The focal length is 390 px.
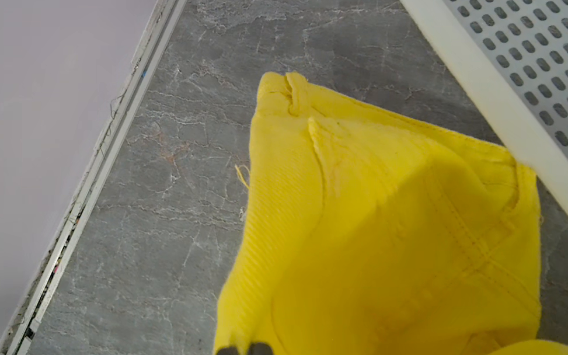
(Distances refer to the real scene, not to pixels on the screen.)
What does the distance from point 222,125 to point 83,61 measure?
170mm

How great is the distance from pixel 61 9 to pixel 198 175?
7.78 inches

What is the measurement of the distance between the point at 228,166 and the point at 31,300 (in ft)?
0.959

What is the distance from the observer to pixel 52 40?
341 millimetres

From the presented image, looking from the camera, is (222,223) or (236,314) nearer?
(236,314)

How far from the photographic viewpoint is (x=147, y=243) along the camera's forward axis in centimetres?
35.3

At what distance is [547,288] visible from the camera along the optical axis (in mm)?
286

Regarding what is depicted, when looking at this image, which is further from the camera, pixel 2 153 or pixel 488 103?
pixel 2 153

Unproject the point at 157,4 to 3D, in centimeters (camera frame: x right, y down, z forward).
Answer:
(-14.9, -19.0, 43.2)

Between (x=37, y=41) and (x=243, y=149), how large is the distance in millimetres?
213

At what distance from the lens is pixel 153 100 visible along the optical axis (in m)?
0.376

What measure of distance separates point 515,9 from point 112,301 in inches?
15.89

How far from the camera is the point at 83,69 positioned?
1.258ft

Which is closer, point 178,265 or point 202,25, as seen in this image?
point 178,265

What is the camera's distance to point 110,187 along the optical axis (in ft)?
1.220

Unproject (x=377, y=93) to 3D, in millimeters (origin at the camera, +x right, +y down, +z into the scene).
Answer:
(73, -65, 329)

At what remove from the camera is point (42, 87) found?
1.144 ft

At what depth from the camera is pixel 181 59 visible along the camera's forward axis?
1.236 feet

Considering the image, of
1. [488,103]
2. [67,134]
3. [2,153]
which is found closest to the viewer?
[488,103]

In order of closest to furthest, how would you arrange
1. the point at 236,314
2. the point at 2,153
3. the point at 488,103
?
the point at 236,314
the point at 488,103
the point at 2,153

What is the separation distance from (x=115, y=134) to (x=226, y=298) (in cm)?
34.9

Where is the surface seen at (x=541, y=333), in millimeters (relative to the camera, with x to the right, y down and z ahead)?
(160, 92, 283)

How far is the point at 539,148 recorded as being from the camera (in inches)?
8.04
